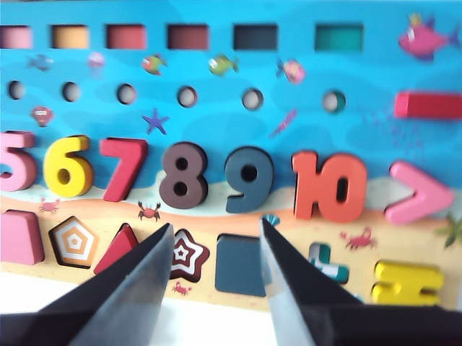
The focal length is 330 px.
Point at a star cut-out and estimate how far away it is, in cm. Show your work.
Pixel: (186, 266)
Opposite edges: (188, 279), (192, 238)
Size in pixels = sqrt((192 - 188)^2 + (279 - 238)^2) = 41 px
Physical size: about 2.8 cm
Distance from the camera = focal length * physical size / size in pixels = 330 * 2.8 / 41 = 22.5 cm
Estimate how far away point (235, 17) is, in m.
0.189
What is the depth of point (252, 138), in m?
0.201
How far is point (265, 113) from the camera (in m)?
0.197
